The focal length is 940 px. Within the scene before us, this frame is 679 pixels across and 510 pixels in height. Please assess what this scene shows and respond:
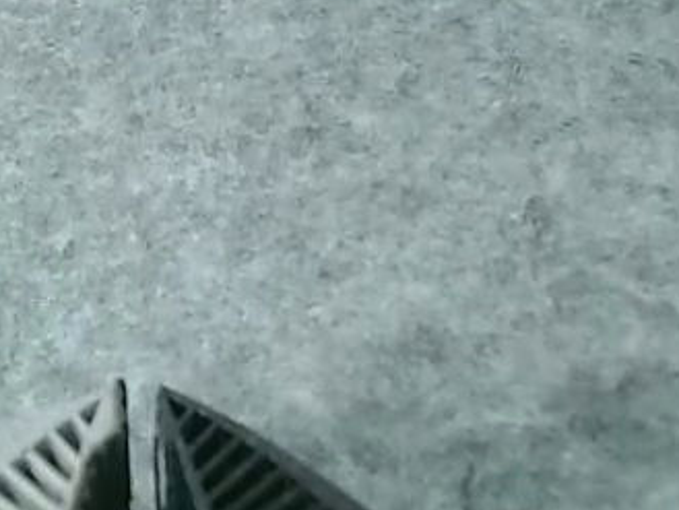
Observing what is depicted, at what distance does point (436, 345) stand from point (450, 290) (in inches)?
0.54

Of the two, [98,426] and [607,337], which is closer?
[98,426]

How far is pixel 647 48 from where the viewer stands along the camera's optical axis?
24.3cm

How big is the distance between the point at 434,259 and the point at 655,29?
0.090 m

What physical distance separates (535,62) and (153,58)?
0.095 m

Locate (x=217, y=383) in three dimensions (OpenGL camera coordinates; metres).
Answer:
(-0.025, -0.026, -0.189)

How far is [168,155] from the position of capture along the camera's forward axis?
0.720 ft

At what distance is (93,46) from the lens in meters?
0.235

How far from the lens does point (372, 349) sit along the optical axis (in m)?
0.196

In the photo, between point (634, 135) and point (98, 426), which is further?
point (634, 135)

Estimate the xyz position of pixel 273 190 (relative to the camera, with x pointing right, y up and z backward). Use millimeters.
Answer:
(-15, 15, -216)

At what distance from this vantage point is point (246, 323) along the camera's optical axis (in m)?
0.197

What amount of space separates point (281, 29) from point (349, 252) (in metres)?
0.069

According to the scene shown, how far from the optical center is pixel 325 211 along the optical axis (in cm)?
21.3

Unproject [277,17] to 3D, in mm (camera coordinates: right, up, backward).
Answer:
(-16, 62, -243)

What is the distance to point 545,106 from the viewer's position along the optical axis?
231 mm

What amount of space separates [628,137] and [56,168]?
13.4 centimetres

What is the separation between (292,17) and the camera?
0.244 metres

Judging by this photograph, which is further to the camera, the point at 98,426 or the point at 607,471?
the point at 607,471

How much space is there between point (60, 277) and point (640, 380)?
123 millimetres

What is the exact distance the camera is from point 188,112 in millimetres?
226
